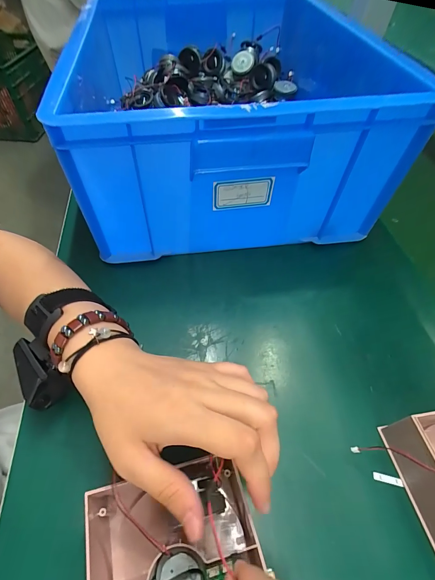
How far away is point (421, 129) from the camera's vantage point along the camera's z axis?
28.1 cm

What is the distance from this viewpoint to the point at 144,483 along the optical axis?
0.502 feet

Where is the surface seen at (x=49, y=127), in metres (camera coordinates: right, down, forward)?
(-0.131, -0.124, 0.224)

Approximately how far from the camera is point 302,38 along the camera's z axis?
1.501 ft

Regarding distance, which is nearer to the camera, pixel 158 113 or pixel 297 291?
pixel 158 113

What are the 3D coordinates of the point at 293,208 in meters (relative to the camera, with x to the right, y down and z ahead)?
(0.085, -0.091, 0.342)

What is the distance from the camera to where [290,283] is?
13.53 inches

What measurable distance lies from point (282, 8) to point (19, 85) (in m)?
2.191

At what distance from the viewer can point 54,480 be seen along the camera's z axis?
9.03 inches

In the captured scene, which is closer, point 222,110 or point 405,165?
point 222,110

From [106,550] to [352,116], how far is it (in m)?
0.383

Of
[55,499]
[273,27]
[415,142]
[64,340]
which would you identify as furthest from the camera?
[273,27]

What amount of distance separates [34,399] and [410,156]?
40.4 centimetres

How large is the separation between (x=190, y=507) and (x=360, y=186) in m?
0.335

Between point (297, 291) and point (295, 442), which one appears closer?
point (295, 442)

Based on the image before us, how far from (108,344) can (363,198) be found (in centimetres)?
31.3

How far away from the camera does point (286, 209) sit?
1.122ft

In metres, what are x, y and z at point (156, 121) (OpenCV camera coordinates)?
(-0.048, -0.129, 0.230)

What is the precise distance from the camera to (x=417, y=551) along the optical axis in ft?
0.684

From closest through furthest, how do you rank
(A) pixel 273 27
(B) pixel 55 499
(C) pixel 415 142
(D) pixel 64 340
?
(D) pixel 64 340
(B) pixel 55 499
(C) pixel 415 142
(A) pixel 273 27

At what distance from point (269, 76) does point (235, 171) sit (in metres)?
0.337

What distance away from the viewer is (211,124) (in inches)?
9.67

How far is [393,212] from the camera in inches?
17.27
